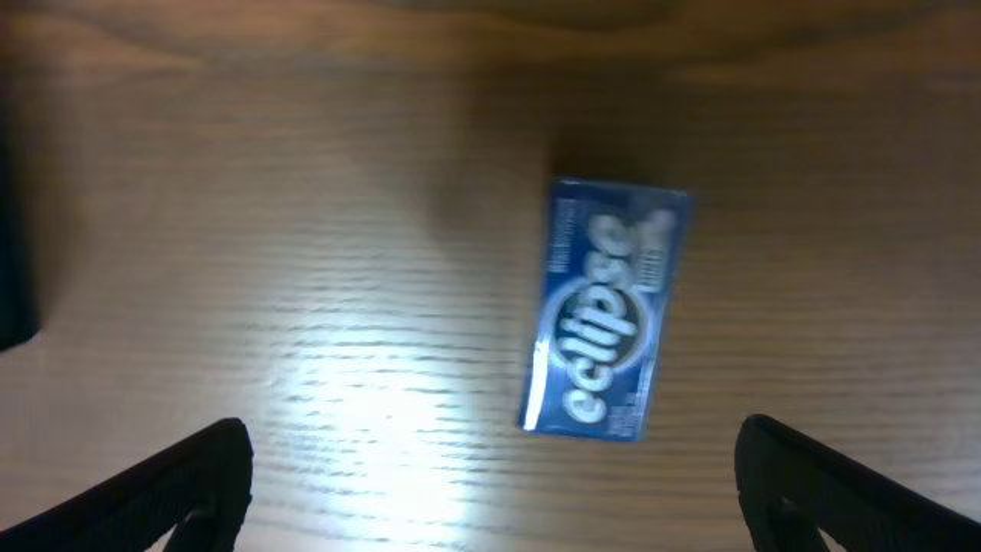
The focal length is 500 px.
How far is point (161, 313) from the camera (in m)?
0.167
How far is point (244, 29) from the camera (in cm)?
14.6
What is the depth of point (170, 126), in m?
0.153
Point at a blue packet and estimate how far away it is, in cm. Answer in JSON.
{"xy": [618, 223], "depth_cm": 13.3}
